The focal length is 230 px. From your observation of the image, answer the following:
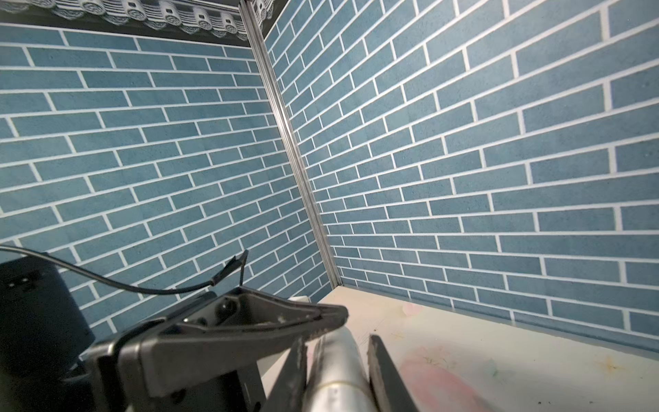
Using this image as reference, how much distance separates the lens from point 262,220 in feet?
2.48

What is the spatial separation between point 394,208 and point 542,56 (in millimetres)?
375

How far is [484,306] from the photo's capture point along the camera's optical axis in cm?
53.4

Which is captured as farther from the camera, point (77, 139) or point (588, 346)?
point (77, 139)

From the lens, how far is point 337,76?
61.0cm

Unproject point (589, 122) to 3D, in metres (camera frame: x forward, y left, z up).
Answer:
(0.326, -0.357, 0.124)

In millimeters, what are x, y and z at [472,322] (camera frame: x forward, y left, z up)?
(505, -298, -216)

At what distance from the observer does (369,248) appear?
0.74m

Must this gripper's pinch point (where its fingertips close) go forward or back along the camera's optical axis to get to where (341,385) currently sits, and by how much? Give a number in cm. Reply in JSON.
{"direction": "back", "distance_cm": 2.6}

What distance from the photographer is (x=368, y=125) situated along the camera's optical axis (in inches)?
23.25

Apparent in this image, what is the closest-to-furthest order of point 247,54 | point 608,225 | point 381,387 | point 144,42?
point 381,387, point 608,225, point 144,42, point 247,54

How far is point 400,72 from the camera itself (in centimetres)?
49.2

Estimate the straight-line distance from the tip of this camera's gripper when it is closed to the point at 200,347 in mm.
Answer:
54

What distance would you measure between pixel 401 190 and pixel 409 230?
0.10 meters

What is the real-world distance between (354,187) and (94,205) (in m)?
0.62

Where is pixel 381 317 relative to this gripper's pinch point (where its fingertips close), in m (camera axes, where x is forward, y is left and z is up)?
(0.525, -0.123, -0.202)

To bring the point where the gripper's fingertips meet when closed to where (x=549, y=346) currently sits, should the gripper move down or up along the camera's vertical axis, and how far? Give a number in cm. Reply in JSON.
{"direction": "down", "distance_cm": 16.1}

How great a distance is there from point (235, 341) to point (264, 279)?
68.9cm

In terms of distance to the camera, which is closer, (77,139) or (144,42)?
(77,139)

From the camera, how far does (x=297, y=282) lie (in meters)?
0.82

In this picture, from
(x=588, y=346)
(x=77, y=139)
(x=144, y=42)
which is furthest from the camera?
(x=144, y=42)

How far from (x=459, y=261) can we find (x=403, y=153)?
10.51 inches

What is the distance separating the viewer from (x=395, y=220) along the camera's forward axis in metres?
0.63

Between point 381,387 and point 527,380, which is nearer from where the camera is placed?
point 381,387

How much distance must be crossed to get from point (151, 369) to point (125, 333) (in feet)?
0.08

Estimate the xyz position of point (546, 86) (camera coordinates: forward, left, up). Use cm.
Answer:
(34.5, -31.4, 18.1)

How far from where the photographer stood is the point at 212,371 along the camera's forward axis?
0.315ft
